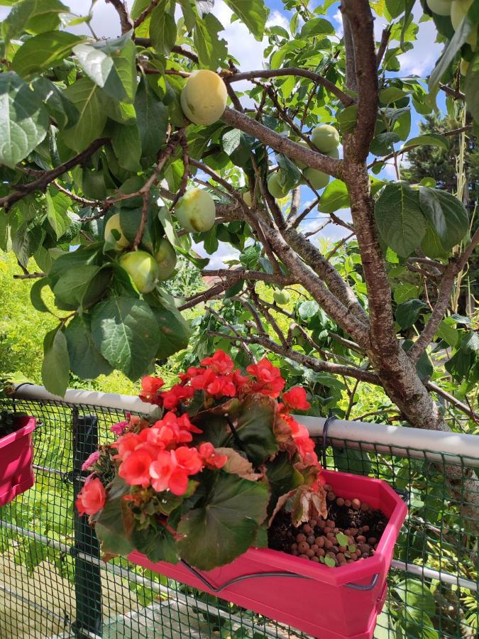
<question>Find the depth of the flower cluster. Answer in cm.</question>
<answer>83.4 cm</answer>
<question>Depth of the planter rim at pixel (326, 570) from the viewer? Answer in cm.</question>
<answer>73.7 cm</answer>
<question>Need depth of the green leaf at pixel (223, 522) from the camera. Answer in cm.</question>
<answer>77.2 cm</answer>
<question>Can you tell how far the metal hook at pixel (326, 437) is from the camera? Answer in cm.</question>
<answer>100.9 cm</answer>
<question>Tell me whether the point at (76, 108) is closer to the camera than the point at (277, 451). (Y/N)</question>
<answer>Y</answer>
<question>Give me the direct distance from the metal hook at pixel (326, 437) to the green leaf at pixel (223, 522). Answer in cm.</question>
<answer>28.3 cm</answer>
